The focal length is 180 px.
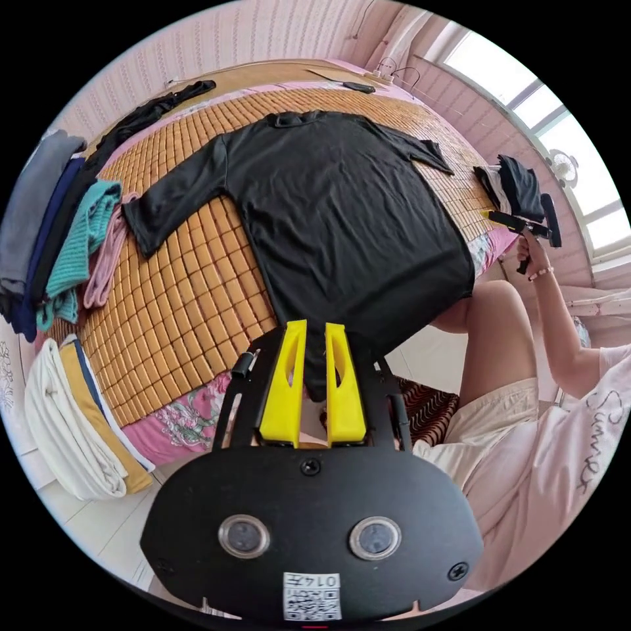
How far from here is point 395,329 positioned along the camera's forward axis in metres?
0.308

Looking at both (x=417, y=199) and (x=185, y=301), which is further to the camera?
(x=417, y=199)

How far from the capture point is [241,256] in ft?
0.876

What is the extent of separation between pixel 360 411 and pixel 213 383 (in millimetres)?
254

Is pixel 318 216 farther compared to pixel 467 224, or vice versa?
pixel 467 224

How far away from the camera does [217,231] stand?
261mm

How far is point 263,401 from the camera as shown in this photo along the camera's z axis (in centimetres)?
7.0

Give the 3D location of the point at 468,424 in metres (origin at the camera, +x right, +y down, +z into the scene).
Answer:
(0.298, 0.204, 0.260)

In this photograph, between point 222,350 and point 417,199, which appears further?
point 417,199

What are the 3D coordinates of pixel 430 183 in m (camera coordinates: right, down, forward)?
(0.304, -0.375, 0.360)

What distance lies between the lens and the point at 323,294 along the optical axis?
0.277 meters

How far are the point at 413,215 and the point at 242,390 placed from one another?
429mm

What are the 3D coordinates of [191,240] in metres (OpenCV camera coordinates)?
(-0.214, -0.137, 0.250)

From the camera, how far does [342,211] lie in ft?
0.958

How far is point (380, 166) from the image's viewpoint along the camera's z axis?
32.7 centimetres

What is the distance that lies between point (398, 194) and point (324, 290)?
0.285m

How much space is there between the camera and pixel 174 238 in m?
0.245

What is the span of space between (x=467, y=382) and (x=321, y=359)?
34.3 centimetres

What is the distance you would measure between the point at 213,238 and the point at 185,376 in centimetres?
22.5

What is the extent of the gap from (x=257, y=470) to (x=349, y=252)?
0.298m

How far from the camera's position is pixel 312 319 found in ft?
0.896
